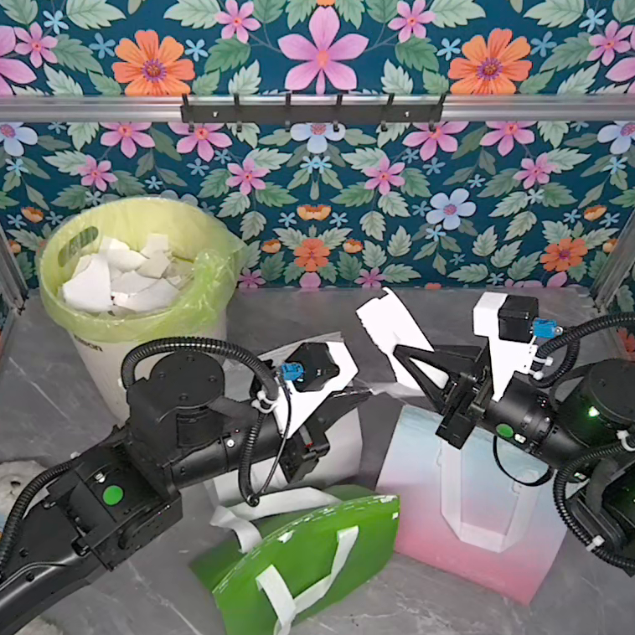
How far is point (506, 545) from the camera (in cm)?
77.1
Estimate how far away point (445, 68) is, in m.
0.918
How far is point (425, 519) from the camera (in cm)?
79.8
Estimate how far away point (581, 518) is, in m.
0.515
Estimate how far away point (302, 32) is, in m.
0.878
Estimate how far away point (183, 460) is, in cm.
50.4
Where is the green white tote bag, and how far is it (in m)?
(290, 558), 0.687 m
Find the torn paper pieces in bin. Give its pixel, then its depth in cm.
(148, 278), 90.7 cm
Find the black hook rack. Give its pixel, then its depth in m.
(236, 114), 0.928 m
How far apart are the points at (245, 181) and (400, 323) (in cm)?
58.3
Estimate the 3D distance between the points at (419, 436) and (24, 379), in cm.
71.0
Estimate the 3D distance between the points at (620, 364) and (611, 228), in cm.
78.7
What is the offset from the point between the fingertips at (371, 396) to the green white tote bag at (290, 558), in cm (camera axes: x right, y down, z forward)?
-7.6, 18.9, 10.2
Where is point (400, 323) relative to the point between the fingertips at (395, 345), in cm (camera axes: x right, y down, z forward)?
0.1, -2.1, -1.8
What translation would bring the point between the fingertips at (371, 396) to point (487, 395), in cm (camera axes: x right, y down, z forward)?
9.5, -0.4, -4.5
